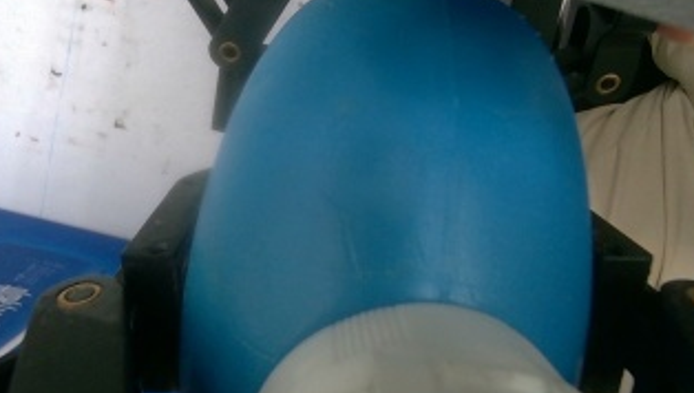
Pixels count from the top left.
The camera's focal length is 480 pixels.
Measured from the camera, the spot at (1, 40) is 28.4 centimeters away.
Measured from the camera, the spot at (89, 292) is 7.0 centimeters away.
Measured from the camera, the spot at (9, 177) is 31.1 centimeters away.
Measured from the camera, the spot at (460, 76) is 6.8 centimeters away.
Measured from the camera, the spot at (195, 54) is 30.1 centimeters away.
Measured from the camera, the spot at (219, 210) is 7.1 centimeters away.
